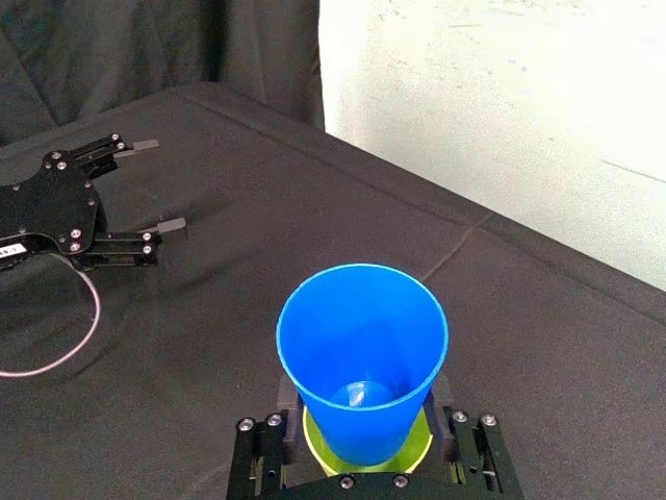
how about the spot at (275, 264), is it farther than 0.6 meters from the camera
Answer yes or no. No
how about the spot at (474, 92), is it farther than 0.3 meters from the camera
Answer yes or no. Yes
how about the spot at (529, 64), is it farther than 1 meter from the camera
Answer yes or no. No
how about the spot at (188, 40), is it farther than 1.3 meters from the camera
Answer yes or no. No
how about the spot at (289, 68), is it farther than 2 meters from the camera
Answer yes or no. No
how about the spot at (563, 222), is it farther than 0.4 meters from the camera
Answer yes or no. Yes
